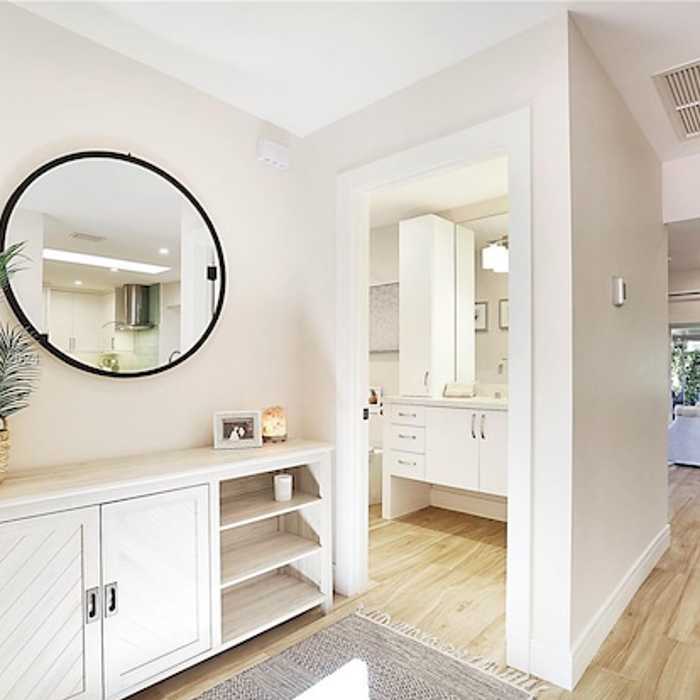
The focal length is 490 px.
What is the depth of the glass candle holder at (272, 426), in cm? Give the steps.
Endpoints: (274, 406), (274, 443)
Actual span ≈ 18.5 cm
Span in pixels = 443 − 406 = 37 px
Depth = focal length × actual span ÷ span in pixels = 490 × 18.5 ÷ 37 = 245.0 cm
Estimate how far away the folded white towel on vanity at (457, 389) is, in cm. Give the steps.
Endpoints: (443, 391), (475, 391)
Actual span ≈ 25.0 cm
Span in pixels = 475 − 443 = 32 px
Depth = focal length × actual span ÷ span in pixels = 490 × 25.0 ÷ 32 = 382.8 cm
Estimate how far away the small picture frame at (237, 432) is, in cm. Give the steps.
Endpoints: (213, 429), (261, 429)
Actual span ≈ 22.4 cm
Span in pixels = 261 − 213 = 48 px
Depth = focal length × actual span ÷ span in pixels = 490 × 22.4 ÷ 48 = 228.7 cm
